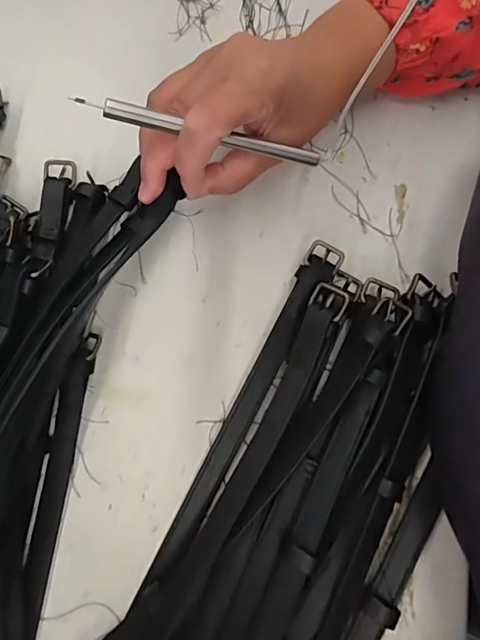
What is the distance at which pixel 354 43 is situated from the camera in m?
0.26

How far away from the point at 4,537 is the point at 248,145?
0.877ft

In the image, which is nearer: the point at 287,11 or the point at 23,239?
the point at 23,239

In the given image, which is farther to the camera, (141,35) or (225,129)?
(141,35)

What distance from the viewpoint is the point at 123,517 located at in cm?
30.9

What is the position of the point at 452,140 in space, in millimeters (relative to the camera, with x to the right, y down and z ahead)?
(147, -128, 328)

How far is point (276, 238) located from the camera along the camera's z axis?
319mm

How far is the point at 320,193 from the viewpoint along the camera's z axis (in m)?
0.32

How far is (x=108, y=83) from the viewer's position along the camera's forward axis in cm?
31.2

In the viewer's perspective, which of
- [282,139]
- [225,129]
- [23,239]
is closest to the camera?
[225,129]

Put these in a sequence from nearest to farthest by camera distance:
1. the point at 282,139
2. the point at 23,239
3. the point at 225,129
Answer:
the point at 225,129 < the point at 282,139 < the point at 23,239

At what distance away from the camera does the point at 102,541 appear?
0.31 meters

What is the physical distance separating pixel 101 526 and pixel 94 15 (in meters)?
0.35

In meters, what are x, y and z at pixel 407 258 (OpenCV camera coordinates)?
(0.109, -0.044, 0.321)

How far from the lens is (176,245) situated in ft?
1.02

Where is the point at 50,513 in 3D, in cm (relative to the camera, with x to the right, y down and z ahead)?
(-11.9, 11.6, 30.7)

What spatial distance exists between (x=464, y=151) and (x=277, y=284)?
0.16 meters

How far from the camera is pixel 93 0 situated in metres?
0.31

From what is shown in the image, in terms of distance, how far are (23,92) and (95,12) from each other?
0.08 metres

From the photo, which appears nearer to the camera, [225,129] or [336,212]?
[225,129]

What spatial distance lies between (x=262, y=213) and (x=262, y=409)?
0.417 ft

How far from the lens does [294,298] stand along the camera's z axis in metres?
0.31

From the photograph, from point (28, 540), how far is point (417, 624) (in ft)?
0.74
